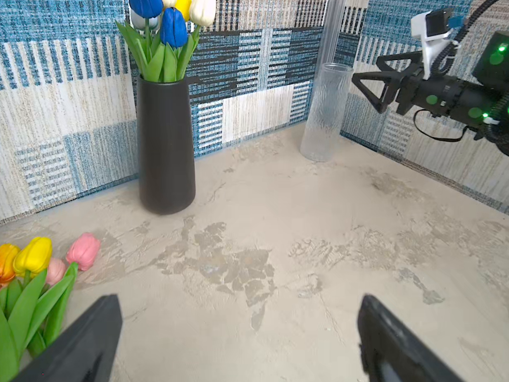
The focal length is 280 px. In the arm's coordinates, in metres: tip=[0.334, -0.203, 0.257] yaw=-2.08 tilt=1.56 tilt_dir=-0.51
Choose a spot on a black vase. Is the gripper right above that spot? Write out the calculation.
Black vase: pixel (162, 99)
Where the gripper would land: below the image
Gap right in the image ≈ -0.095 m
Gap up in the image ≈ 0.320 m
Image right, in the arm's axes = (cos(yaw), sin(yaw)) = (cos(-2.08), sin(-2.08)) = (-0.487, -0.873)
Image up, in the arm's axes = (-sin(yaw), cos(yaw)) = (0.873, -0.487)
Move = gap right × image right + gap up × image up = -0.095 × (-0.487, -0.873) + 0.320 × (0.873, -0.487) = (0.326, -0.073) m
New position = tip + move = (0.334, -0.203) + (0.326, -0.073) = (0.660, -0.276) m
Length of the move = √(0.326² + (-0.073)²) = 0.334 m
Lined up (within 0.02 m)? 0.334 ≥ 0.02, so no
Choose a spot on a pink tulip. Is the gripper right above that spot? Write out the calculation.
Pink tulip: pixel (82, 254)
Where the gripper would land: below the image
Gap right in the image ≈ -0.189 m
Gap up in the image ≈ 0.213 m
Image right, in the arm's axes = (cos(yaw), sin(yaw)) = (cos(-2.08), sin(-2.08)) = (-0.487, -0.873)
Image up, in the arm's axes = (-sin(yaw), cos(yaw)) = (0.873, -0.487)
Move = gap right × image right + gap up × image up = -0.189 × (-0.487, -0.873) + 0.213 × (0.873, -0.487) = (0.278, 0.061) m
New position = tip + move = (0.334, -0.203) + (0.278, 0.061) = (0.612, -0.142) m
Length of the move = √(0.278² + 0.061²) = 0.285 m
Lined up (within 0.02 m)? 0.285 ≥ 0.02, so no
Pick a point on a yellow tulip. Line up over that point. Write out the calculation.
Yellow tulip: pixel (33, 259)
Where the gripper would land: below the image
Gap right in the image ≈ -0.221 m
Gap up in the image ≈ 0.174 m
Image right, in the arm's axes = (cos(yaw), sin(yaw)) = (cos(-2.08), sin(-2.08)) = (-0.487, -0.873)
Image up, in the arm's axes = (-sin(yaw), cos(yaw)) = (0.873, -0.487)
Move = gap right × image right + gap up × image up = -0.221 × (-0.487, -0.873) + 0.174 × (0.873, -0.487) = (0.260, 0.108) m
New position = tip + move = (0.334, -0.203) + (0.260, 0.108) = (0.594, -0.095) m
Length of the move = √(0.260² + 0.108²) = 0.282 m
Already lined up (within 0.02 m)? 0.282 ≥ 0.02, so no
